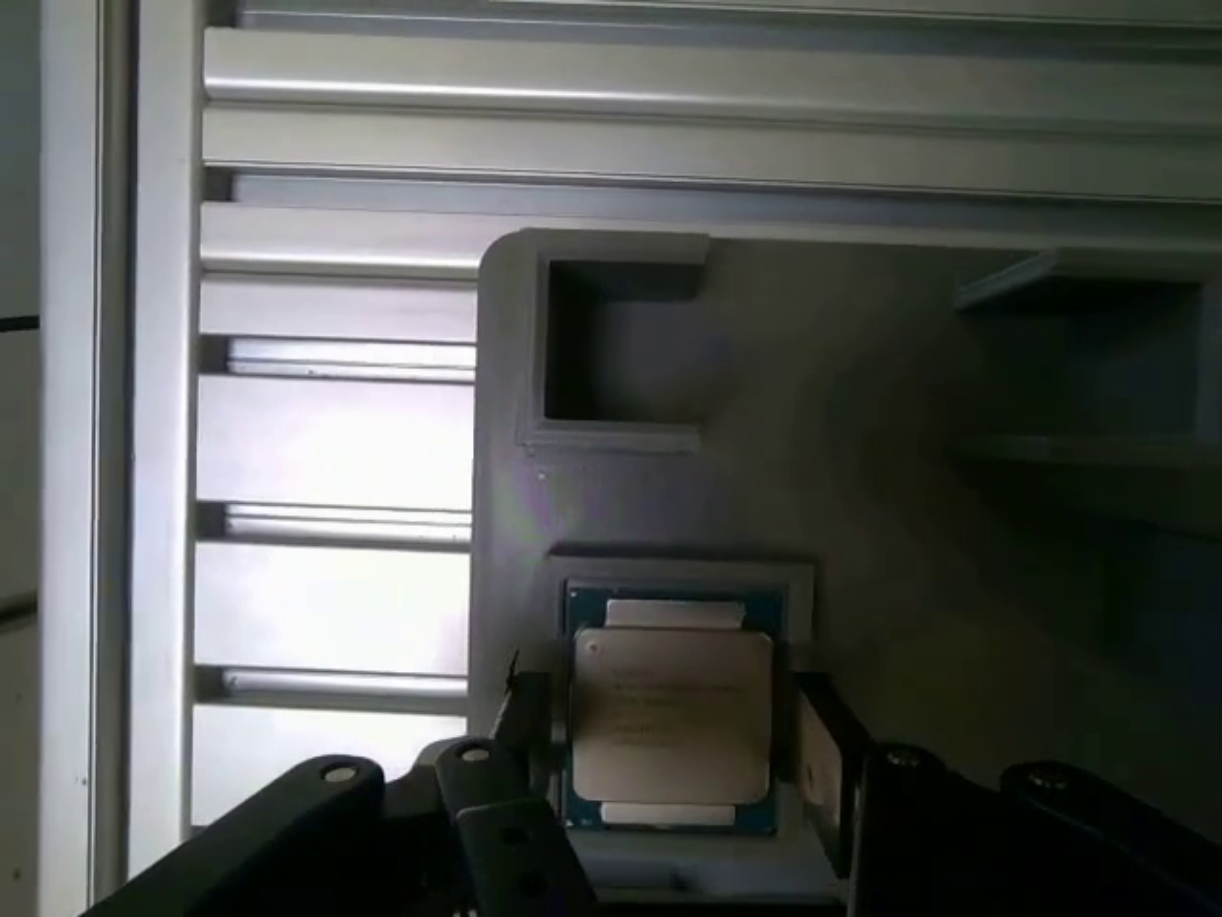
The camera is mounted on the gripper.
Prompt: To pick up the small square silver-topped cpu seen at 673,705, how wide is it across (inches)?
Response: About 1.7 in

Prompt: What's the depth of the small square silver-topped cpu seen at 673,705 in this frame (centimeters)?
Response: About 16.1 cm

